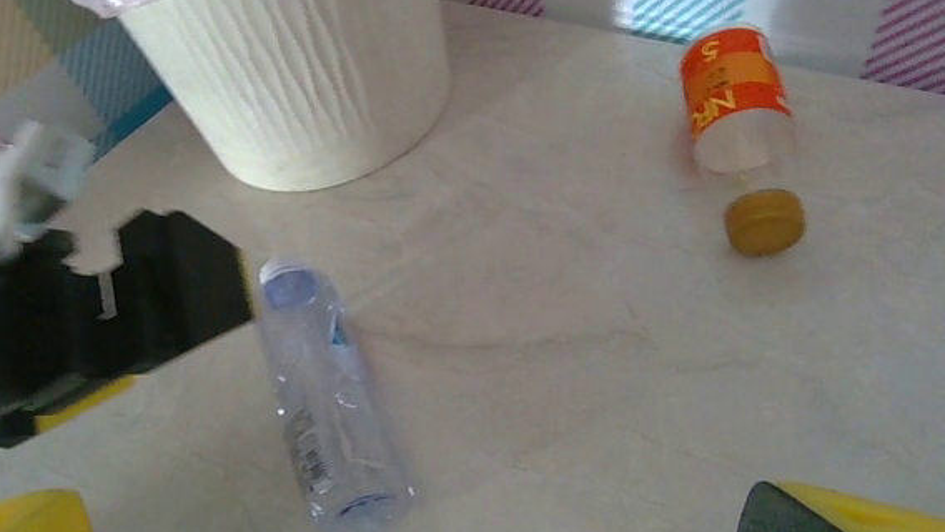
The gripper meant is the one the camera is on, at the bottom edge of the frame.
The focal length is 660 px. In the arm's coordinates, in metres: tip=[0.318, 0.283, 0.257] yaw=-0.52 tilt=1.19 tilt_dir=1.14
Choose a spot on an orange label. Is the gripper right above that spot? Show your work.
Orange label: pixel (729, 72)
Going straight down, the gripper lands: below the picture
Error right in the picture ≈ 0.165 m
Error up in the picture ≈ 0.325 m
Picture right, in the arm's axes = (cos(yaw), sin(yaw)) = (cos(-0.52), sin(-0.52)) = (0.868, -0.497)
Picture up, in the arm's axes = (-sin(yaw), cos(yaw)) = (0.497, 0.868)
Move = error right × picture right + error up × picture up = 0.165 × (0.868, -0.497) + 0.325 × (0.497, 0.868) = (0.305, 0.200) m
Target = tip + move = (0.318, 0.283) + (0.305, 0.200) = (0.623, 0.483) m
Length of the move = √(0.305² + 0.200²) = 0.365 m
Lined up (within 0.02 m)? 0.365 ≥ 0.02, so no
